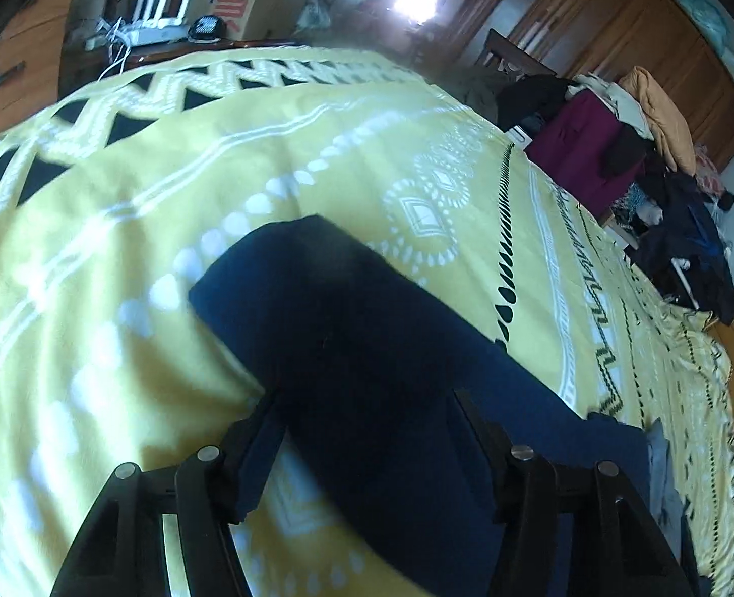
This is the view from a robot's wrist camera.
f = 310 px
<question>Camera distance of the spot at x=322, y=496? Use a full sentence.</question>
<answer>The spot at x=322, y=496 lies at roughly 7.4 centimeters from the camera.</answer>
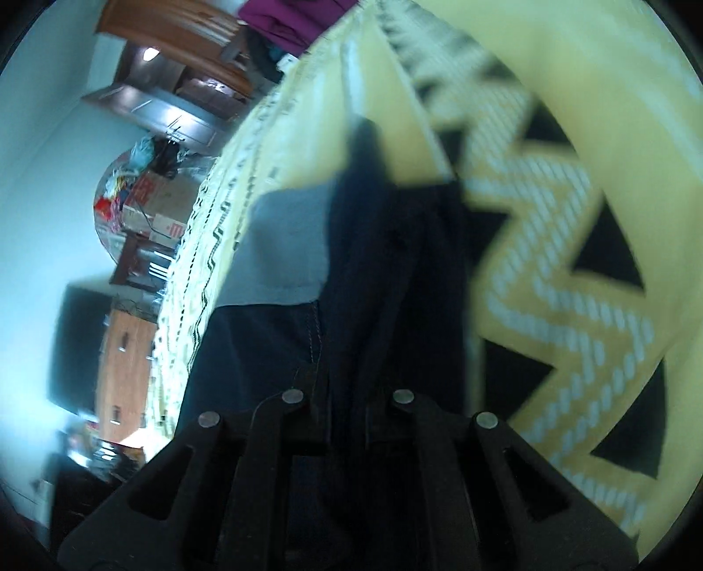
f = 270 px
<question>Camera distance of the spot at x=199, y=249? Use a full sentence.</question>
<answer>The spot at x=199, y=249 lies at roughly 65.7 centimeters from the camera.</answer>
